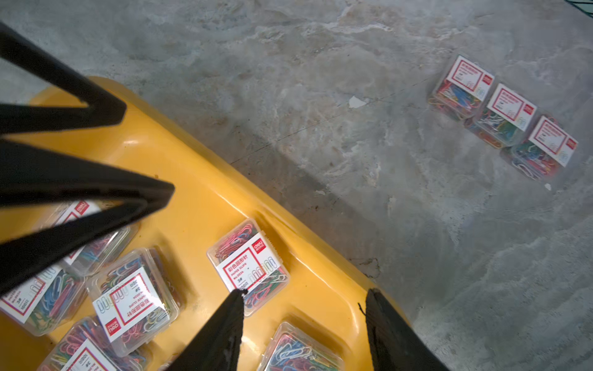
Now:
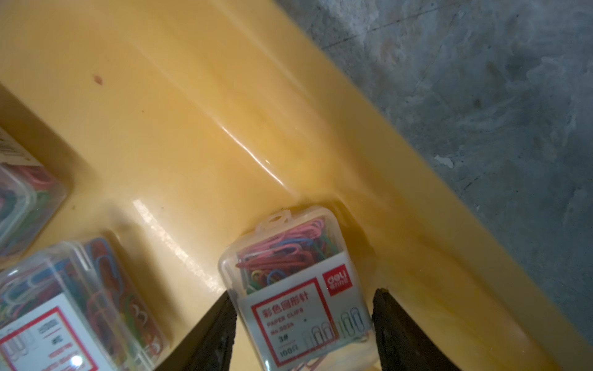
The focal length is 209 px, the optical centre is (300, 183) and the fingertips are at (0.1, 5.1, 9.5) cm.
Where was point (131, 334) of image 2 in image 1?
[170, 294]
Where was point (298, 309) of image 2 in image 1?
[244, 263]
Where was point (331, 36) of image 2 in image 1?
[260, 145]
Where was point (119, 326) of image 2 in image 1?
[164, 288]
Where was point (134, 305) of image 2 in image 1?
[168, 281]
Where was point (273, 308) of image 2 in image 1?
[232, 266]
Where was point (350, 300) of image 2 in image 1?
[266, 253]
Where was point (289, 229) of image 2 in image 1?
[236, 230]
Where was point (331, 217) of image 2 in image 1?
[252, 220]
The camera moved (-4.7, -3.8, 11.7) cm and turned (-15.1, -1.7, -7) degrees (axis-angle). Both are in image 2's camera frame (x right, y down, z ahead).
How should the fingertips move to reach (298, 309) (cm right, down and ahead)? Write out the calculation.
Same point in image 1: (244, 263)
Lens distortion: small
Corrected for the turn = (244, 263) rotated by (15.1, 1.7, 7) degrees = (248, 198)
Disparity in y = 198 - 309 = -111 px
Pixels from centre = 198 - 183 = 15 px
Depth = (focal length * move down - pixels from centre * move ahead) / disparity = (209 * (-3.8) - 15 * 11.7) / (-111) = (-794.2 - 175.5) / (-111) = -969.7 / (-111) = 8.7 cm
Right of the camera ~ -0.1 cm
Down from the camera ~ 4.9 cm
From the fingertips = (right, down, depth) - fingertips = (-0.1, 4.9, 8.7) - (0.1, 5.1, 9.5) = (-0.2, -0.2, -0.8) cm
Would the fingertips close on that exact spot? yes
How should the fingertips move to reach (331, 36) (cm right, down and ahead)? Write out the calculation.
Same point in image 1: (260, 145)
Lens distortion: small
Corrected for the turn = (260, 145) rotated by (15.1, 1.7, 7) degrees = (272, 79)
Disparity in x = 272 - 331 = -59 px
Pixels from centre = 272 - 300 = -28 px
Depth = (focal length * move right - pixels from centre * move ahead) / disparity = (209 * (-4.7) - (-28) * 11.7) / (-59) = (-982.3 - (-327.6)) / (-59) = -654.7 / (-59) = 11.1 cm
Right of the camera ~ 1.6 cm
Down from the camera ~ -7.3 cm
From the fingertips = (right, down, depth) - fingertips = (1.6, -7.3, 11.1) - (0.1, 5.1, 9.5) = (1.5, -12.4, 1.6) cm
Would the fingertips close on that exact spot? no
